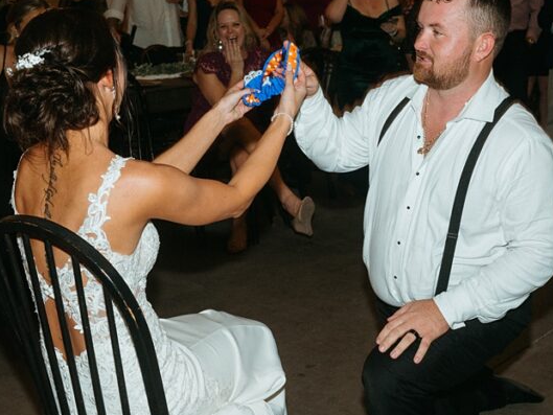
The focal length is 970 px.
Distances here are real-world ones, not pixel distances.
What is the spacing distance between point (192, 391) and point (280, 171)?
130 inches

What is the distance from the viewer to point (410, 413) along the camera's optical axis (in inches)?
84.1

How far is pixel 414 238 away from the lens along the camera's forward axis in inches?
91.1

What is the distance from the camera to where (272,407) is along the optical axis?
7.27 feet

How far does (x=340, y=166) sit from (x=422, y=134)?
0.98ft

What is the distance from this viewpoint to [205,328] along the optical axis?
7.41 ft

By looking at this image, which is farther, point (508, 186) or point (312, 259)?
point (312, 259)

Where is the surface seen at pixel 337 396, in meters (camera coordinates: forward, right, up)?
(3.17, 0.20, -0.62)

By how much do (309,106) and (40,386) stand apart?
96 cm

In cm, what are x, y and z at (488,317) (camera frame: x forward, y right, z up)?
(218, 48, -25)

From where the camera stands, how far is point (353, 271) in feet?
14.7

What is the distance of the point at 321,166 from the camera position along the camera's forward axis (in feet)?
8.64

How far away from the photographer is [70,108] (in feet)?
6.30

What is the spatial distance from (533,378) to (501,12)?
146cm

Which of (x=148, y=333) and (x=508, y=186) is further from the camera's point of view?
(x=508, y=186)

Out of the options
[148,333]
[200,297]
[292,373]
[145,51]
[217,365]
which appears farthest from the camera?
[145,51]

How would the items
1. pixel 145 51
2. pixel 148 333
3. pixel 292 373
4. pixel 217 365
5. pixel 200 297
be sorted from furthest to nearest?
pixel 145 51 → pixel 200 297 → pixel 292 373 → pixel 217 365 → pixel 148 333

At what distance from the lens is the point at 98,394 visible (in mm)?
1836

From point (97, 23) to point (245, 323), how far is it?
0.77 meters

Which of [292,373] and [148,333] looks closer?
[148,333]

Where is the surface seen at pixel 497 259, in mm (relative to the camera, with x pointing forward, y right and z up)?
(2176, 498, -118)

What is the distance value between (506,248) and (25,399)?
174 centimetres

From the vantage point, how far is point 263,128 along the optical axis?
5167 millimetres
